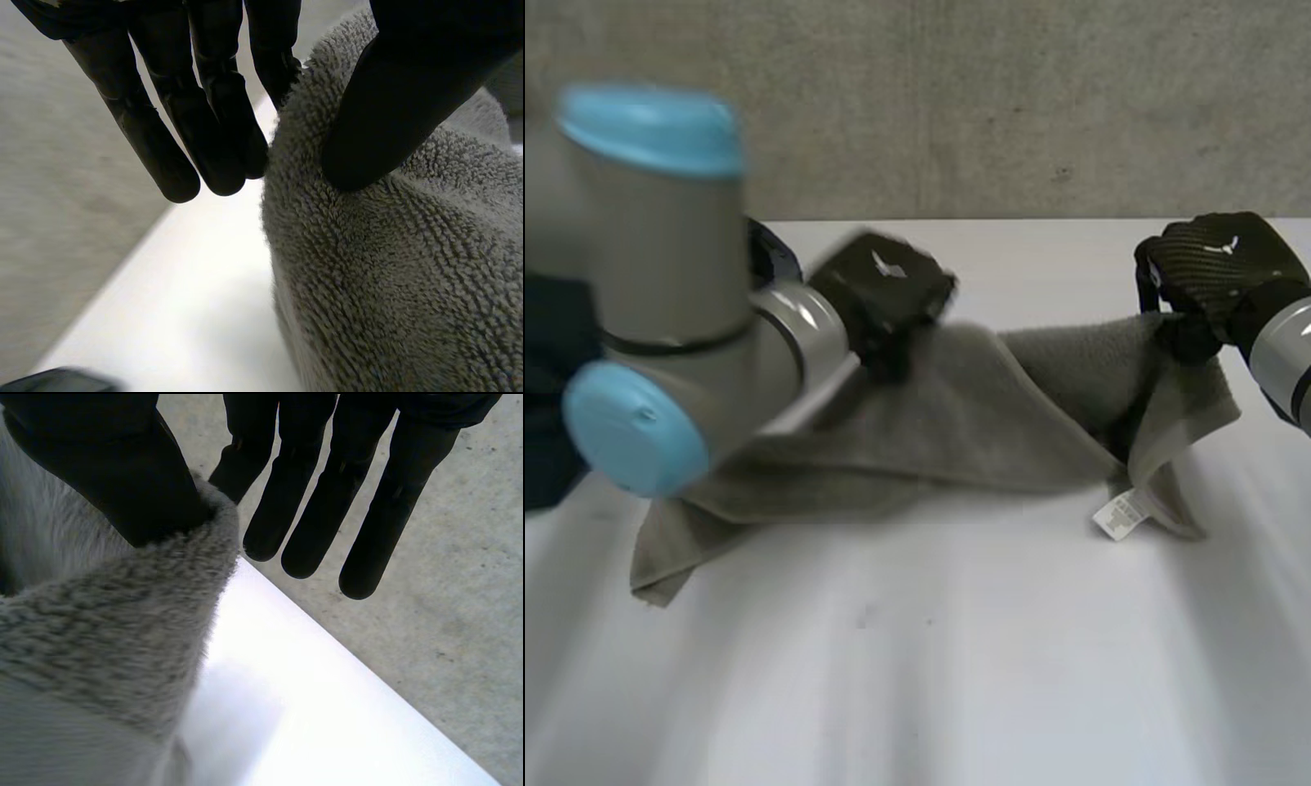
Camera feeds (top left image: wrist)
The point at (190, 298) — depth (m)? 0.413 m.
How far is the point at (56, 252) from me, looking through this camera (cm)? 51.7 cm.
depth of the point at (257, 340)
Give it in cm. 33.1 cm.
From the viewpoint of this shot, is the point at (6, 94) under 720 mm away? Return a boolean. True
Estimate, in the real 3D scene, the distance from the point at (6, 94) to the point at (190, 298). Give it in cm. 41.0 cm.
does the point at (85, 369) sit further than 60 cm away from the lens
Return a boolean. False
